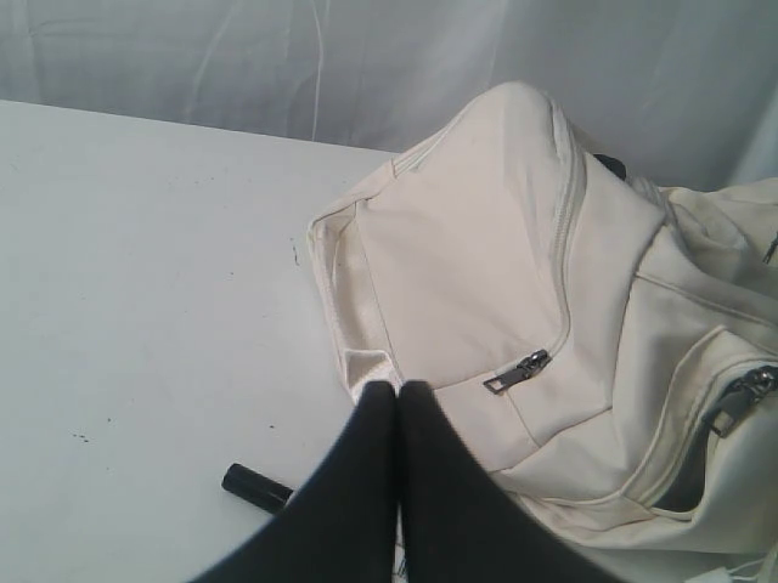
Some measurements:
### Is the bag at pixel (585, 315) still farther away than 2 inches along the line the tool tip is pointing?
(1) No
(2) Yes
(2)

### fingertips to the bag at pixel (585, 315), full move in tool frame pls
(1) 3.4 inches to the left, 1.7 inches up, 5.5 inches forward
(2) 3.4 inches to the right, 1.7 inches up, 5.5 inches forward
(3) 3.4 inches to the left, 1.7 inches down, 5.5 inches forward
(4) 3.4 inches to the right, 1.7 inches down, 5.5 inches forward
(4)

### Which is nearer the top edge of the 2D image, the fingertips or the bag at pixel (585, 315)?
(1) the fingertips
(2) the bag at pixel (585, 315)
(2)

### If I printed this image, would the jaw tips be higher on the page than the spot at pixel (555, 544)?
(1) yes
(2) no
(1)

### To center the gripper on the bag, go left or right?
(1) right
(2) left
(1)

